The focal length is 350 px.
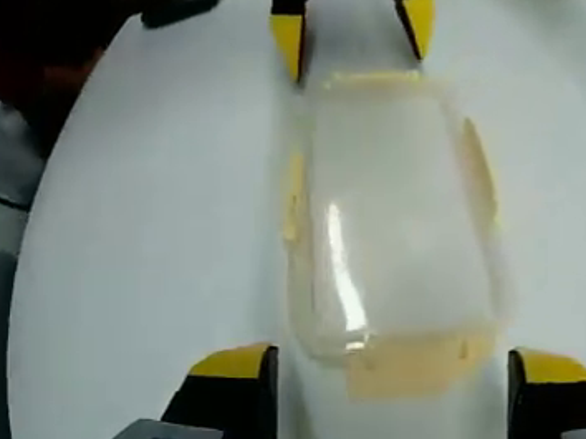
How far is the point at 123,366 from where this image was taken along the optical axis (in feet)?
0.552

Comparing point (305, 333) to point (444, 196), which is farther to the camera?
point (444, 196)

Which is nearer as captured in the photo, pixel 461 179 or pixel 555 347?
pixel 555 347

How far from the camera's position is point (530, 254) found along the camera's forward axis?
15.5 cm

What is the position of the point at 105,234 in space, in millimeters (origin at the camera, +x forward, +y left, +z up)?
(211, 128, -11)

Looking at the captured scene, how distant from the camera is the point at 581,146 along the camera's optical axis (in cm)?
17.9

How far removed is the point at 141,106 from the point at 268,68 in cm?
11.3

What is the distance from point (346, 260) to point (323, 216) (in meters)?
0.029

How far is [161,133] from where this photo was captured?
0.806 feet

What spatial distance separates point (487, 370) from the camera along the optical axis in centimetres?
13.4

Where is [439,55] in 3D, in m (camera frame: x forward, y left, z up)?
(0.242, -0.112, 0.133)

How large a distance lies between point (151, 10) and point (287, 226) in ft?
1.085

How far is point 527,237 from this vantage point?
160 mm

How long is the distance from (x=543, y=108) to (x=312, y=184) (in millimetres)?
181

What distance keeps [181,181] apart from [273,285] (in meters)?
0.095

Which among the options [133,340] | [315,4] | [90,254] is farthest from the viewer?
[315,4]

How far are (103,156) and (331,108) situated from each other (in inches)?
7.17

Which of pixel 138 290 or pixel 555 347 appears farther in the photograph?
pixel 138 290

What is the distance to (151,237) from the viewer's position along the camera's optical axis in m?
0.203

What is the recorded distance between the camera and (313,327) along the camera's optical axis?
16.2 centimetres

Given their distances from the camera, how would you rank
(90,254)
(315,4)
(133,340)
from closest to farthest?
(133,340)
(90,254)
(315,4)

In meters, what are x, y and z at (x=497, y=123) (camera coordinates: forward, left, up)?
(0.200, -0.135, 0.065)

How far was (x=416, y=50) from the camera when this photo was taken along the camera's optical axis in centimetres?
20.4
